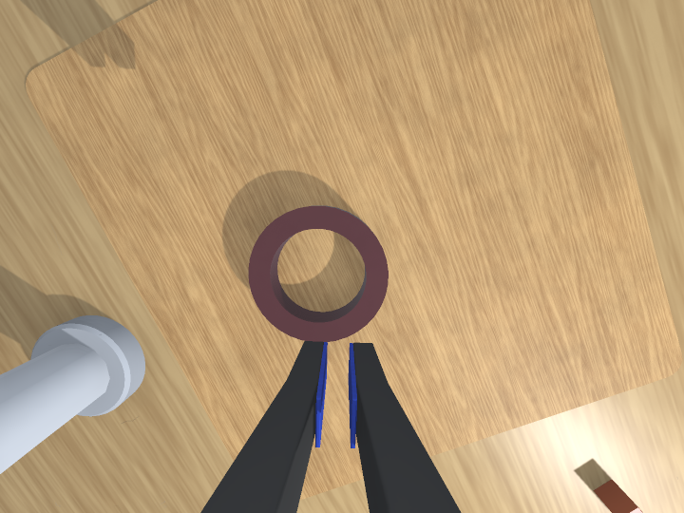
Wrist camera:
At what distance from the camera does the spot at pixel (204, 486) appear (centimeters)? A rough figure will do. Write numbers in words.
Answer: thirty centimetres
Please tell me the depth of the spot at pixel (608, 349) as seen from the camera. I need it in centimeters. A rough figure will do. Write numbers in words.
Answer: twenty-six centimetres
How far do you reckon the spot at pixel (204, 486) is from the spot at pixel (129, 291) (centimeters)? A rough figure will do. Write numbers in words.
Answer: twenty-one centimetres
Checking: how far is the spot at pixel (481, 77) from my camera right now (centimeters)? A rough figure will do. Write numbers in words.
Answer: twenty-three centimetres
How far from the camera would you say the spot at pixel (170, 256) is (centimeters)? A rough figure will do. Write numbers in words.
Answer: twenty-six centimetres
